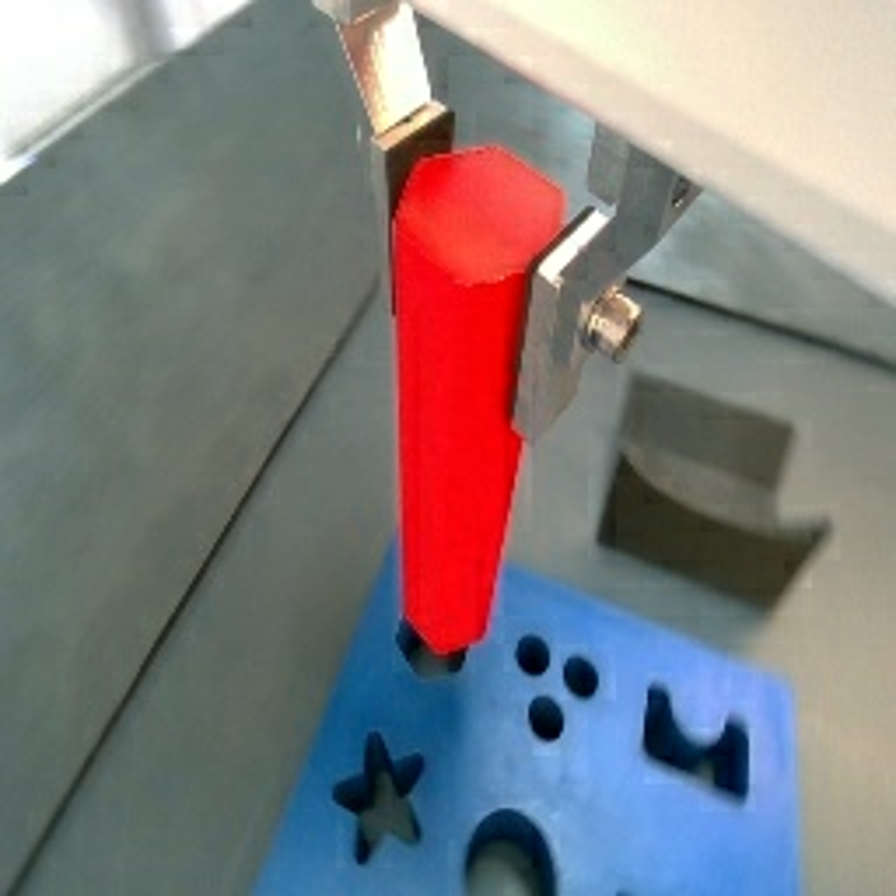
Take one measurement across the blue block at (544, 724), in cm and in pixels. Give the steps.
Real span ≈ 24.0 cm
Opposite edges: (323, 724), (792, 724)
Span in pixels = 792 - 323 = 469 px
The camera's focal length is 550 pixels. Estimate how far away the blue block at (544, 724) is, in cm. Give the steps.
Depth = focal length × real span / span in pixels = 550 × 24.0 / 469 = 28.1 cm
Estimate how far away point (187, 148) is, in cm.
39.7
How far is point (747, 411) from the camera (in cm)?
40.0
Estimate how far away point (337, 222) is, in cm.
51.0
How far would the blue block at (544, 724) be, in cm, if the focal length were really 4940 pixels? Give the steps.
Depth = focal length × real span / span in pixels = 4940 × 24.0 / 469 = 252.8 cm
